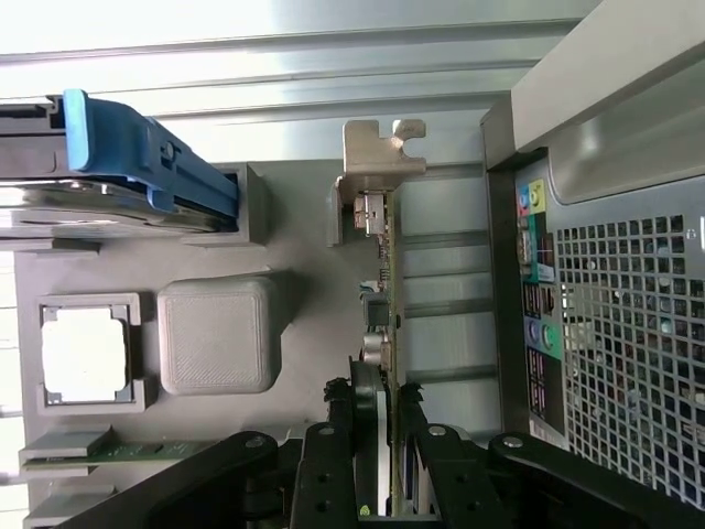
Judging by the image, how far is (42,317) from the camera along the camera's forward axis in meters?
0.233

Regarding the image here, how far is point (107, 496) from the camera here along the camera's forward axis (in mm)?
246

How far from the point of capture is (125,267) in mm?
245

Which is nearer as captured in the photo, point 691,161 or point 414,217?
point 691,161

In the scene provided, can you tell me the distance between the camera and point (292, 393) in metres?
0.249

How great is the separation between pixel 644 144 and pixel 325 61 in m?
0.170

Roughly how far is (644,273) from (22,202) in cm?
17.9

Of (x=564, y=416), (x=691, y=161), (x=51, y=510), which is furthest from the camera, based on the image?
(x=51, y=510)

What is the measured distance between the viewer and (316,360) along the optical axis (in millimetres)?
248

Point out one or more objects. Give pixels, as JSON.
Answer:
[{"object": "gpu", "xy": [386, 287]}]

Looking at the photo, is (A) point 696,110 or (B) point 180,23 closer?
(A) point 696,110

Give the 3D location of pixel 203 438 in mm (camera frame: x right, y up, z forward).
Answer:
(-85, -97, 248)

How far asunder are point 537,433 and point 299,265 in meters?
0.159

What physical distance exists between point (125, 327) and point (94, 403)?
4.6 cm

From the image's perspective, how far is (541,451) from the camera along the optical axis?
0.323 ft

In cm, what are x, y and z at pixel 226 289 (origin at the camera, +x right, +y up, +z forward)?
(-3.1, -0.5, 10.7)

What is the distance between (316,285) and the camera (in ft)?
0.811

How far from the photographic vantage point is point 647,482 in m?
0.148
